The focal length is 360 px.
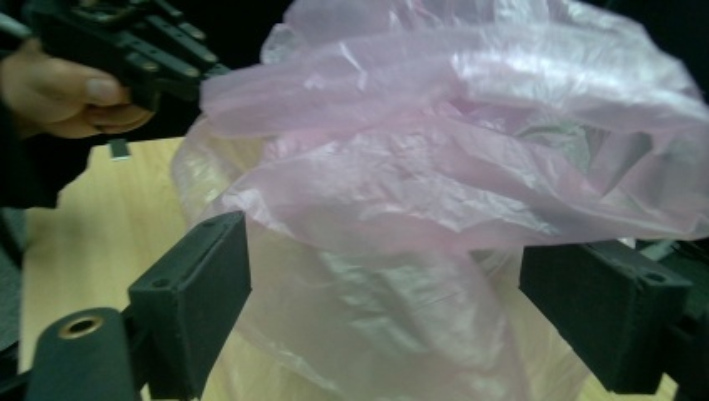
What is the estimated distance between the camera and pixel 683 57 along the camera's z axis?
1311 millimetres

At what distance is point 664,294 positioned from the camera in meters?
0.062

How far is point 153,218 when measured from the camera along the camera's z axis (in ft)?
1.271

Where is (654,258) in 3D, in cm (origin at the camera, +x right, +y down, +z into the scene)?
(129.3, 24.8, 155.0)

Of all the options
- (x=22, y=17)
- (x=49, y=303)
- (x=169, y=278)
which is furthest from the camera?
(x=49, y=303)

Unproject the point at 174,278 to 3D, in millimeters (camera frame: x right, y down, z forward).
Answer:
(-32, 14, 64)

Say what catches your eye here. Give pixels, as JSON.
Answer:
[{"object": "bag", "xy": [435, 167]}]

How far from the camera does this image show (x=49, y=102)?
233 mm

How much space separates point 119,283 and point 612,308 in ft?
1.176

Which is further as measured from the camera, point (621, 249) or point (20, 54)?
point (20, 54)

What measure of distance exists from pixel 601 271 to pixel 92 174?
503mm

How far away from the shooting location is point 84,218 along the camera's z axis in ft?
1.213

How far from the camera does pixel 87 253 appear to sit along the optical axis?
0.336 m

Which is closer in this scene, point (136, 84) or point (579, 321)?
point (579, 321)

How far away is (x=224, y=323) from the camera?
8.1 centimetres

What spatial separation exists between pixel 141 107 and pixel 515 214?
0.233 metres

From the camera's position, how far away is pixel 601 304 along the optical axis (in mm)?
73

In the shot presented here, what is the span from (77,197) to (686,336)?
48.3 centimetres
